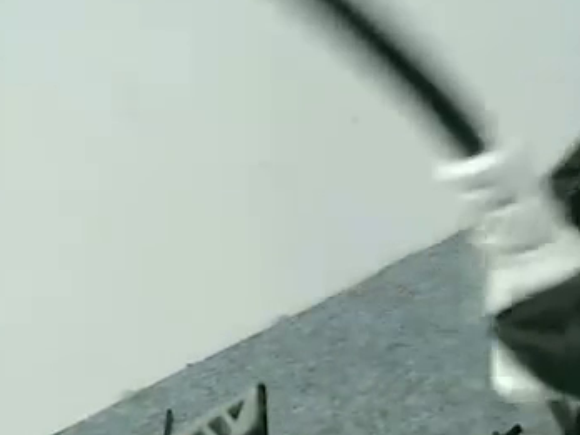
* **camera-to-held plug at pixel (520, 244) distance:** 10.5 cm
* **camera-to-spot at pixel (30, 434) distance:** 49.3 cm
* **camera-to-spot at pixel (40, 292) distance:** 47.7 cm
